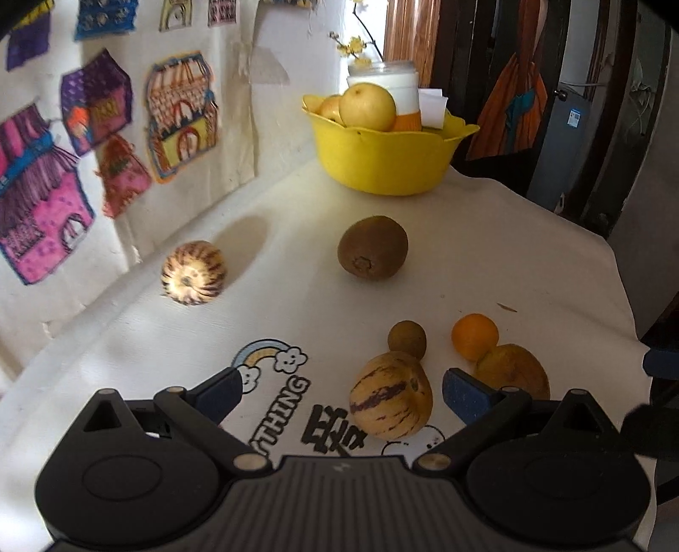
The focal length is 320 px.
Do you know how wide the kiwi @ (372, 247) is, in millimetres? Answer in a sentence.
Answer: The kiwi @ (372, 247) is approximately 54 millimetres in width.
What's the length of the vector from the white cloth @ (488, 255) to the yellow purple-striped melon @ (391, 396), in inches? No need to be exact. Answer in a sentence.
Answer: As the crow flies, the white cloth @ (488, 255) to the yellow purple-striped melon @ (391, 396) is 9 inches.
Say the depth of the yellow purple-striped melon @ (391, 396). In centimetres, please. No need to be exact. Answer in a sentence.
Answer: Along the camera's viewing axis, the yellow purple-striped melon @ (391, 396) is 15 centimetres out.
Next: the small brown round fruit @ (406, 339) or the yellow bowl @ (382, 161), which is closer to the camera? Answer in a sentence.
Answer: Comparing how far the small brown round fruit @ (406, 339) and the yellow bowl @ (382, 161) are from the camera, the nearer is the small brown round fruit.
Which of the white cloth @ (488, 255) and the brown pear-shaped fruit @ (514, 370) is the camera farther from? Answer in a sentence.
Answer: Between the white cloth @ (488, 255) and the brown pear-shaped fruit @ (514, 370), the object deeper in the scene is the white cloth.
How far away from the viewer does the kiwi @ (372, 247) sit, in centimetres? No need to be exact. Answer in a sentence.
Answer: The z-distance from the camera to the kiwi @ (372, 247) is 24 centimetres.
